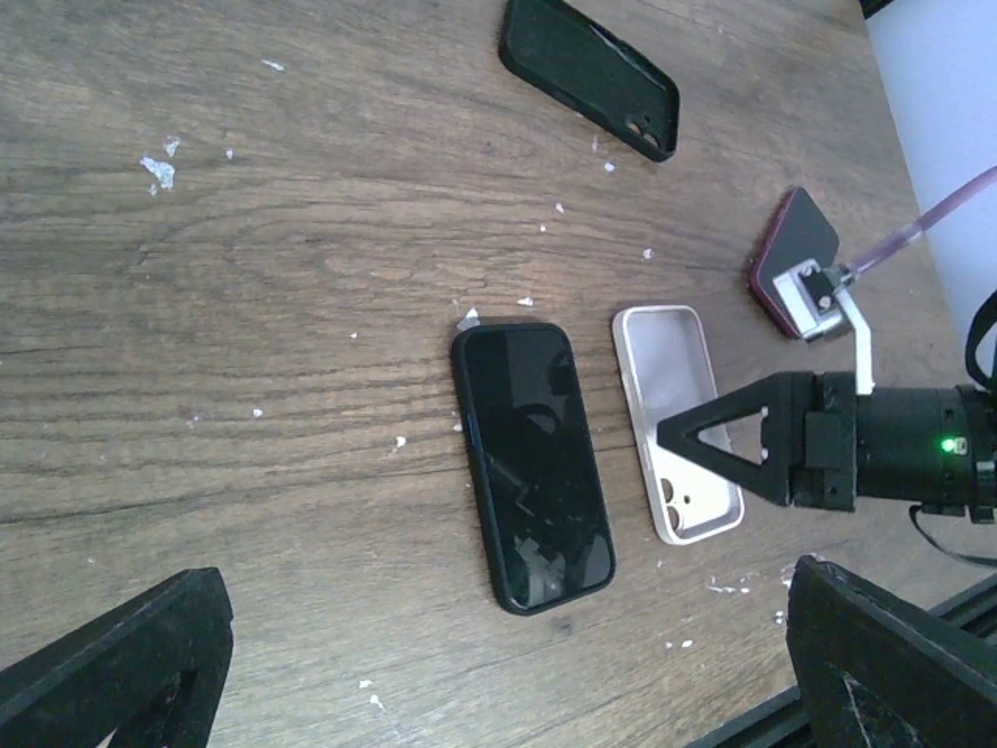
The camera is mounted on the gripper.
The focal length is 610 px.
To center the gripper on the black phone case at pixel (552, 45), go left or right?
right
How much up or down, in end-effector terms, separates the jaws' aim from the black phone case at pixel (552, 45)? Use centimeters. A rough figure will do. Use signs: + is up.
+10
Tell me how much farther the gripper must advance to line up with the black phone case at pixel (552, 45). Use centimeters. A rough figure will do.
40
